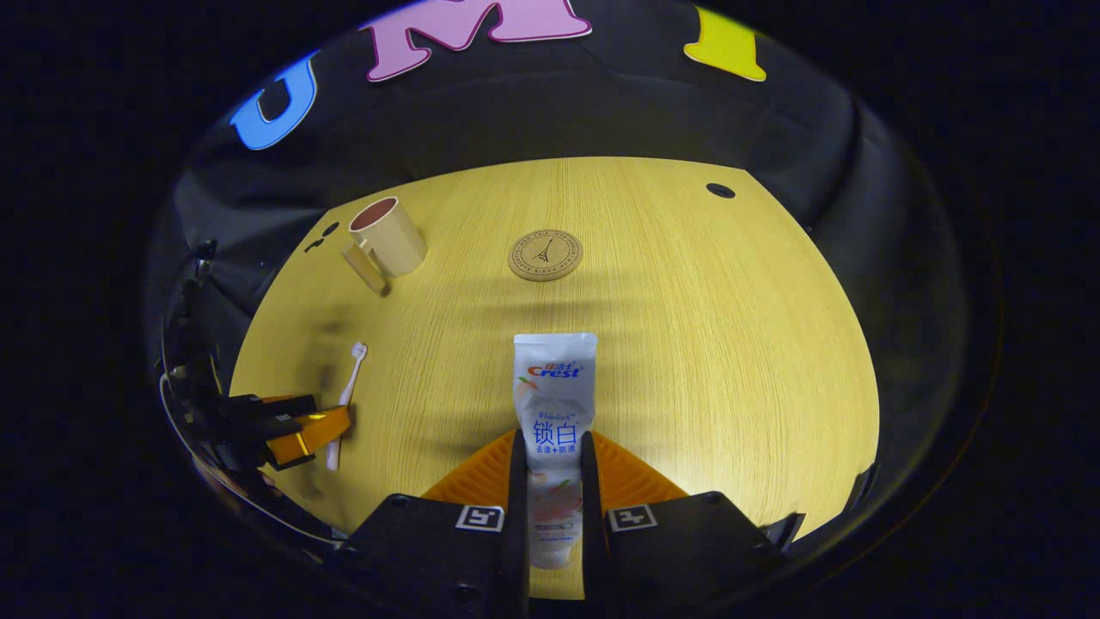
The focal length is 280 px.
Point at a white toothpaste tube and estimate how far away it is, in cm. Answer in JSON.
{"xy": [555, 355], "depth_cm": 14.6}
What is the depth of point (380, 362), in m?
0.28
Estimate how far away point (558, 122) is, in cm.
39.5
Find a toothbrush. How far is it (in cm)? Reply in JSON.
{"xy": [361, 346], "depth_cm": 28.3}
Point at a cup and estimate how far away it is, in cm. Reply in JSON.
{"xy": [388, 239], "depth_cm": 30.3}
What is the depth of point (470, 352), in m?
0.28
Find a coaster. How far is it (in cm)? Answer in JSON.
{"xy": [547, 252], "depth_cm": 34.7}
